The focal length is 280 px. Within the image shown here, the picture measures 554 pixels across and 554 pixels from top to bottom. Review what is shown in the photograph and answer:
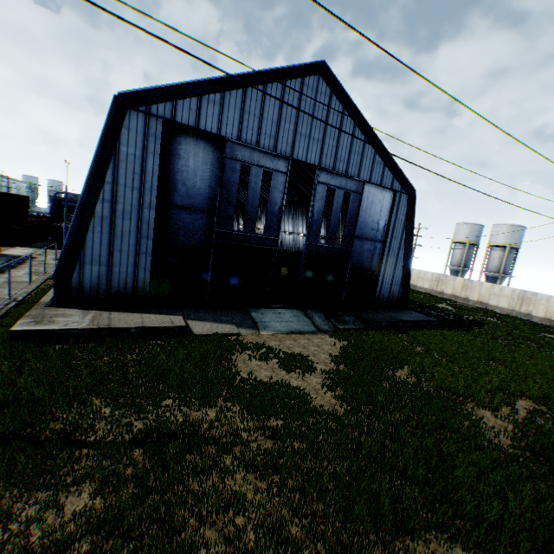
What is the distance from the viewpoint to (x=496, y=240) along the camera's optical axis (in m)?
42.8

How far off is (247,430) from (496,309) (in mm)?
42060

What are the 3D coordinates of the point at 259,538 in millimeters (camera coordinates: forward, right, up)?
(5336, -342, -5044)

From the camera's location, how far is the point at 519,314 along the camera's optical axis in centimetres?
3512

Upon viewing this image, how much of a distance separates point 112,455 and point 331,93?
22702 millimetres

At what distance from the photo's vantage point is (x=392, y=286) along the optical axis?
86.2ft

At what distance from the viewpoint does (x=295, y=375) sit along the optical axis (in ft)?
40.5

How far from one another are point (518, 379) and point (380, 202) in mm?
15168

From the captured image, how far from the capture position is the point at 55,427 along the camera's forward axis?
6824 millimetres

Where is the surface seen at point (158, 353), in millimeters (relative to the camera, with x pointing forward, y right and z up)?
(11797, -5032, -3263)

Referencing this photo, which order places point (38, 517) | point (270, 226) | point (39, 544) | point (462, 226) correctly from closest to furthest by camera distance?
point (39, 544), point (38, 517), point (270, 226), point (462, 226)

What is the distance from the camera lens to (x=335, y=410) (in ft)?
31.0

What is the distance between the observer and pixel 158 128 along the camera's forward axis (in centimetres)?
1505

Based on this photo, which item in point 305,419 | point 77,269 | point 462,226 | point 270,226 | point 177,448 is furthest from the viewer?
point 462,226

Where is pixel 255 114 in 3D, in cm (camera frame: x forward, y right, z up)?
(1727, -132, 1012)

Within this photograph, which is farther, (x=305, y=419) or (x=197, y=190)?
(x=197, y=190)

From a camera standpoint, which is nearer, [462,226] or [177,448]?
[177,448]

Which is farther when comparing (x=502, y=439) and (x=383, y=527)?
(x=502, y=439)

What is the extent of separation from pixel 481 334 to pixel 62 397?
92.5 feet

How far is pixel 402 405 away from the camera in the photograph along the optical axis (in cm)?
1096

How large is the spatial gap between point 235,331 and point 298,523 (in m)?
10.6

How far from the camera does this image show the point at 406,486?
697cm

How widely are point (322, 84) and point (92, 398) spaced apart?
21.7 metres
